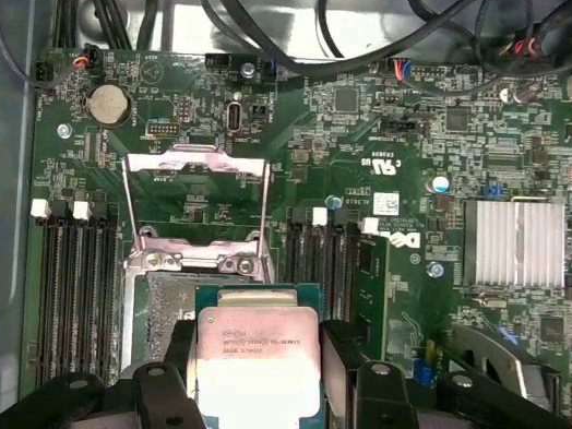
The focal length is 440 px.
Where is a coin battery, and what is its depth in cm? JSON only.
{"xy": [110, 104], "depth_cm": 22.0}
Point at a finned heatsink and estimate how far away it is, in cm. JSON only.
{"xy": [514, 242], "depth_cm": 21.1}
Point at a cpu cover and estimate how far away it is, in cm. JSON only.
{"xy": [173, 161], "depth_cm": 22.2}
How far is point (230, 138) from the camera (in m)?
0.225
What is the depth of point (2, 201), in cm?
20.4
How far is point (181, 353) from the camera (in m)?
0.125
